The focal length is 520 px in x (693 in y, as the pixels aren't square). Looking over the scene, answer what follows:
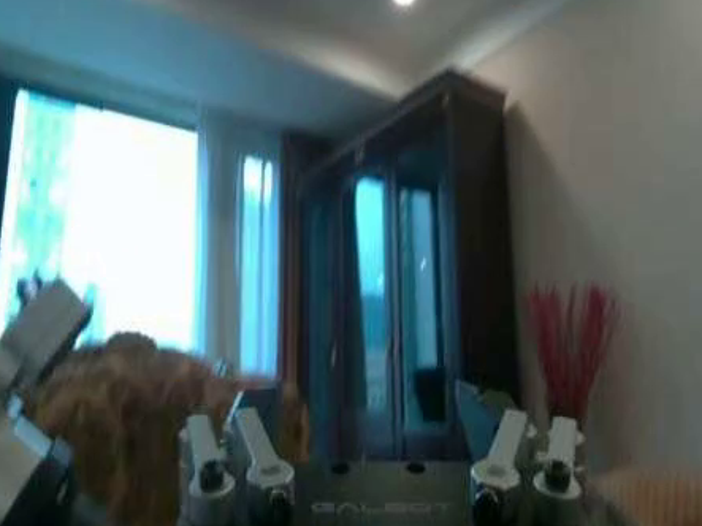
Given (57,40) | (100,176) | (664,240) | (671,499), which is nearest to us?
(671,499)

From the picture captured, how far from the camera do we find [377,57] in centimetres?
312.6

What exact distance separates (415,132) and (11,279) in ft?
7.273

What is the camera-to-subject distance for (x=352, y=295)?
10.219 ft

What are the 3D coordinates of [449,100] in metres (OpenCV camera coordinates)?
(0.467, -0.583, 2.440)

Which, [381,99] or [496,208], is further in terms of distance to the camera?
[381,99]

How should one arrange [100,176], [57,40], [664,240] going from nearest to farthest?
[664,240] < [57,40] < [100,176]

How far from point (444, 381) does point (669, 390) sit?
34.43 inches

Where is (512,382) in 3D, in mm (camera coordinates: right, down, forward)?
(761, 420, 2458)

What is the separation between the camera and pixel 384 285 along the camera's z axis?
2.846 m

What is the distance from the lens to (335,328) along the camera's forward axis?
3266 millimetres

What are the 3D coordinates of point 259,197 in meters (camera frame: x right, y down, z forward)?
(-0.686, -0.372, 3.807)

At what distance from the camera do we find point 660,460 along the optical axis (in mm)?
1944

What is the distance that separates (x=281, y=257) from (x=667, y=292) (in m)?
2.546

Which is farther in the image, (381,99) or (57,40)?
(381,99)

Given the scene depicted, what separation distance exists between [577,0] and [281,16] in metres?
1.474

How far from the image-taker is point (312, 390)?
11.283ft

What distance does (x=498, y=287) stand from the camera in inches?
97.92

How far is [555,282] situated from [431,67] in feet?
4.403

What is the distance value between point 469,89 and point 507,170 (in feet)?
1.267

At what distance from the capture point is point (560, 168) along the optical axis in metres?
2.407

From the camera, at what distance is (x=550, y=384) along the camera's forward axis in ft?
7.056

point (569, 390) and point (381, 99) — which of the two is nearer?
point (569, 390)
